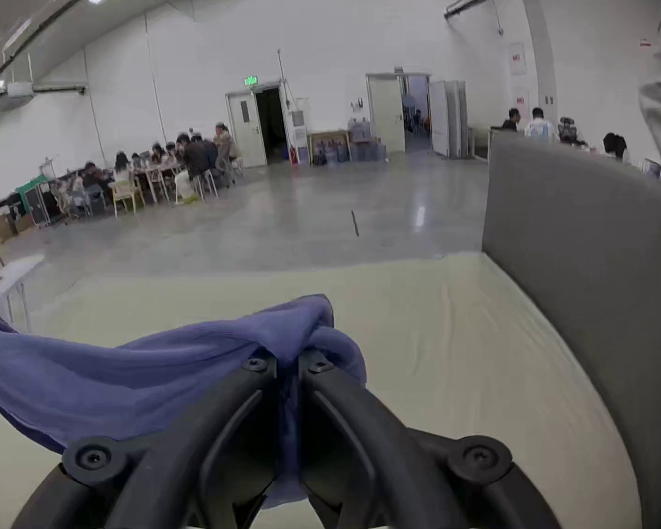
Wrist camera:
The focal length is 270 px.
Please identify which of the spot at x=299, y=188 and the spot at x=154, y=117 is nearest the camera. the spot at x=299, y=188
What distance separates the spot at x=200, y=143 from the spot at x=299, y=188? about 1.96 meters
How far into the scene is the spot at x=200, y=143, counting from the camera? about 3.93 meters
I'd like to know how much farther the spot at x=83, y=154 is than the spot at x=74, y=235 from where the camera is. about 2.00 meters
